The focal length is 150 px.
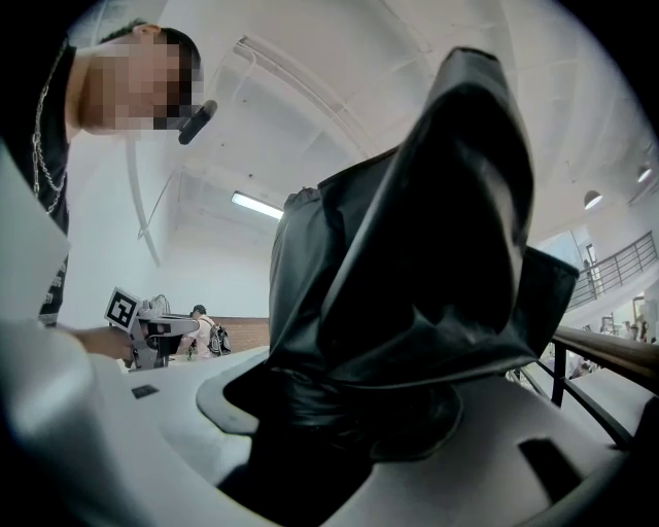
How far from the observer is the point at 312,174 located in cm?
213.5

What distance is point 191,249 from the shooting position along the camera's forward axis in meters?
2.12

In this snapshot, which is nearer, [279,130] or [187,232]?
[279,130]

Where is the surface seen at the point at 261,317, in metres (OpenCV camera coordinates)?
(-1.409, 1.070, 2.910)

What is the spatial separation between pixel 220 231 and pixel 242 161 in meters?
1.44

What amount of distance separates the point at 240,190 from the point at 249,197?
21.27 inches

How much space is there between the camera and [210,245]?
2.39 m

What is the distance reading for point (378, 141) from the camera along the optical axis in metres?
1.80

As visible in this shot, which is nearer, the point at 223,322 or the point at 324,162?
the point at 324,162

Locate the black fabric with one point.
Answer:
(412, 257)

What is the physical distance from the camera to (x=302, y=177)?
2148 millimetres

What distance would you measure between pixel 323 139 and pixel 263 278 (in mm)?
2716

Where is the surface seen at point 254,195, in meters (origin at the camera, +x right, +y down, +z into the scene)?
(-1.206, -1.111, 2.213)

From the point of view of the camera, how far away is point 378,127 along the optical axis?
1.62 meters

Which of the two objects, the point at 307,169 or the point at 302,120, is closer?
the point at 302,120

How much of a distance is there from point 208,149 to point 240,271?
6.903 ft

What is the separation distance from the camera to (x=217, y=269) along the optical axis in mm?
2444

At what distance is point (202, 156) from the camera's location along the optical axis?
1.44 meters
